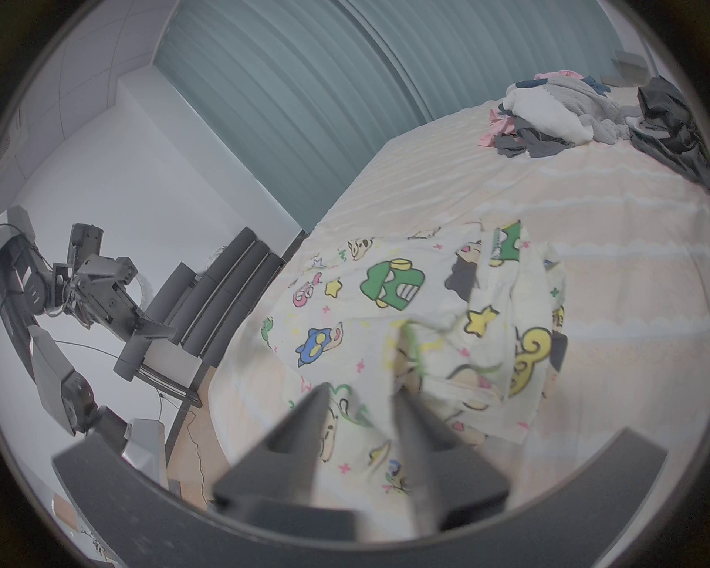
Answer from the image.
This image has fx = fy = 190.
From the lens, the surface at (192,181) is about 1231 mm away.
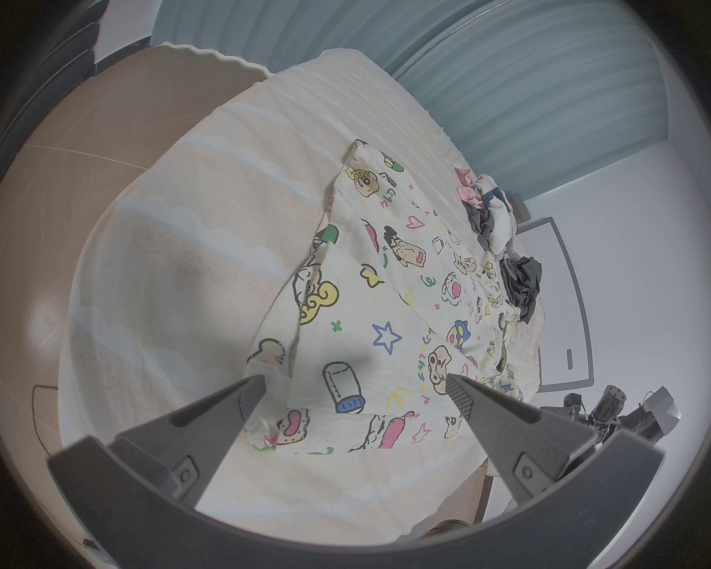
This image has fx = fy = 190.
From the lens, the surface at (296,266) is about 134 mm away.
